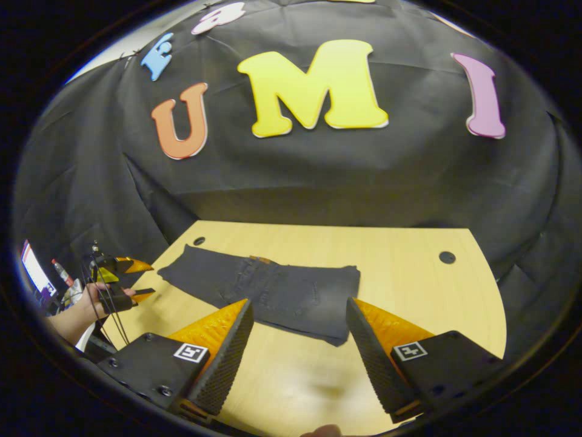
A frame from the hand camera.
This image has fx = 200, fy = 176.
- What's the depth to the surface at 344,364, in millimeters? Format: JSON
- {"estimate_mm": 259}
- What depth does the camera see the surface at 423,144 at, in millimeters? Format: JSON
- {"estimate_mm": 364}
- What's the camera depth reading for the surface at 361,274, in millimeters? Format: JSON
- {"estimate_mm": 459}
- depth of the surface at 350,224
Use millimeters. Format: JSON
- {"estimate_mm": 632}
